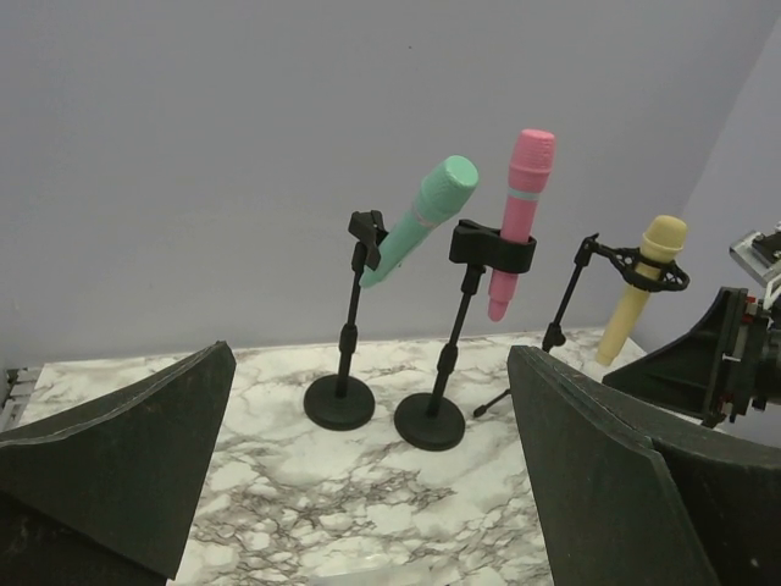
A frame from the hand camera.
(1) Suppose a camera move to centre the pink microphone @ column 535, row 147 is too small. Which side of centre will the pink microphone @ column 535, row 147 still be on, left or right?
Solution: right
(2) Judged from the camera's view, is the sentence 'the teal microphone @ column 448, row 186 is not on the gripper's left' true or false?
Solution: true
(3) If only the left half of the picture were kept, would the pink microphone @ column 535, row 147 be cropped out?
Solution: yes
